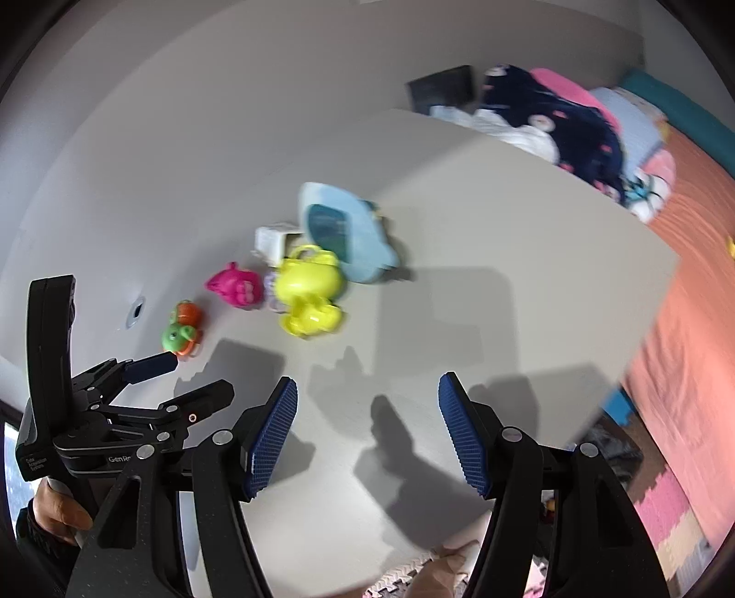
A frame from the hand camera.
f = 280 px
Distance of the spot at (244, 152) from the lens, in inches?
Approx. 13.3 inches.
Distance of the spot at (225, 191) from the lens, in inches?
Approx. 14.2 inches.
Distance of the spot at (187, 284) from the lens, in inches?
Approx. 12.4 inches.
